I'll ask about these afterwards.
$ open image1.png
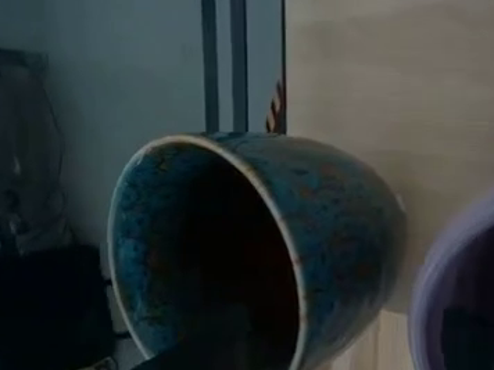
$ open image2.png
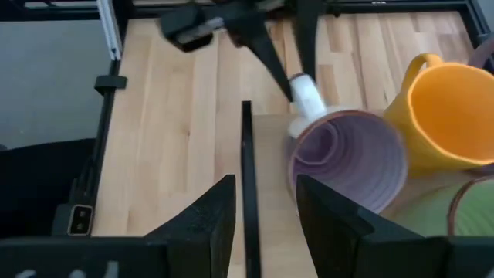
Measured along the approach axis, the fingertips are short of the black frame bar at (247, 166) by 12.6 cm.
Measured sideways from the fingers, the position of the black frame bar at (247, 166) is 0.9 cm left.
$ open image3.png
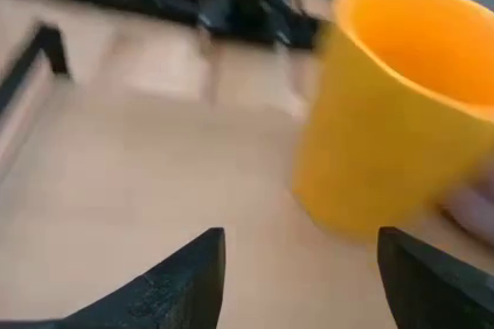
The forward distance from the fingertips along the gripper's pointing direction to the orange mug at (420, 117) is 2.9 cm.
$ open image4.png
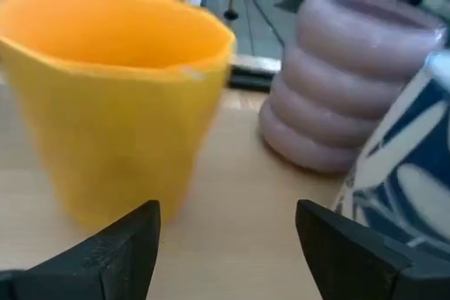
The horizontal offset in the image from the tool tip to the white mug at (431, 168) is 6.6 cm right.
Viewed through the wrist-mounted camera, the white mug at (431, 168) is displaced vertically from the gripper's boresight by 2.0 cm up.
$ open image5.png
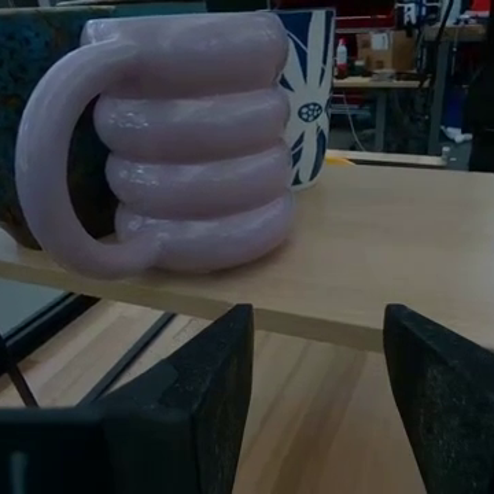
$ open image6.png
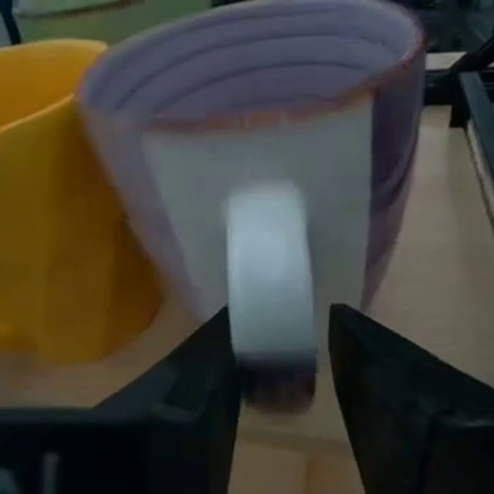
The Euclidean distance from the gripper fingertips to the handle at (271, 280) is 3.3 cm.
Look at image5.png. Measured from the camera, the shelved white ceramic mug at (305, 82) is 25.8 cm away.
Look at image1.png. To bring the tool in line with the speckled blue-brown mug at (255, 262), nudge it left.
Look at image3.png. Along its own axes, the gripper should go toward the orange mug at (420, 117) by 3.9 cm right and 3.0 cm up.
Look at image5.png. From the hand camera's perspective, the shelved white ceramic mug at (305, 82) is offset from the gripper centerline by 6.0 cm up.
